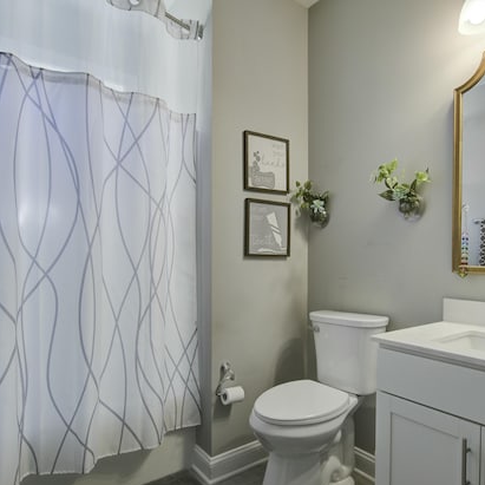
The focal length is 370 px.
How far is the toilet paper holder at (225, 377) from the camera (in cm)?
187.2
